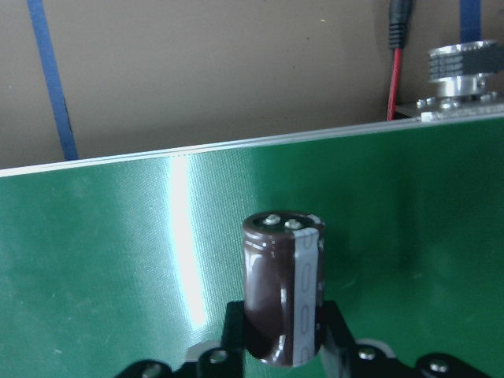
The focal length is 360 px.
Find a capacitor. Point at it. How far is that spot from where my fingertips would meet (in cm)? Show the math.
Where the fingertips would meet: pixel (281, 323), depth ≈ 16.0 cm
Capacitor: pixel (282, 240), depth ≈ 12.5 cm
Forward = object depth − fingertip depth = 12.5 − 16.0 = -3.5 cm
Right of the fingertips ≈ -0.2 cm
Down from the fingertips ≈ -4.2 cm
Straight-line distance = √(forward² + right² + down²) = √((-3.5)² + (-0.2)² + (-4.2)²) = 5.5 cm
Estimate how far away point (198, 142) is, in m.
0.225
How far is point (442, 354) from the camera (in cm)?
10.7
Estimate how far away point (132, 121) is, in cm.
22.9
